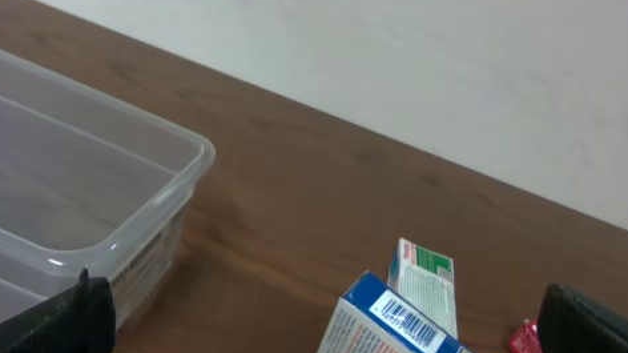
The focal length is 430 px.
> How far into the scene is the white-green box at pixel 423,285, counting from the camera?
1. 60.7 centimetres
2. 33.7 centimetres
2.
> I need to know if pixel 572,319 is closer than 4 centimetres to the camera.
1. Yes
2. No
2.
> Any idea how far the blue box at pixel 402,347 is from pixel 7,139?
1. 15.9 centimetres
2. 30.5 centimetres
2.
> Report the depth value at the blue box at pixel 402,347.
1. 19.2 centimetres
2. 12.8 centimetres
1.
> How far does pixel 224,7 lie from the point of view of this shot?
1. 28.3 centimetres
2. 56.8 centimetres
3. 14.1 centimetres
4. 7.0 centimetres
2.
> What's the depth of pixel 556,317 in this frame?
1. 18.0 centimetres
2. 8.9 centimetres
2.
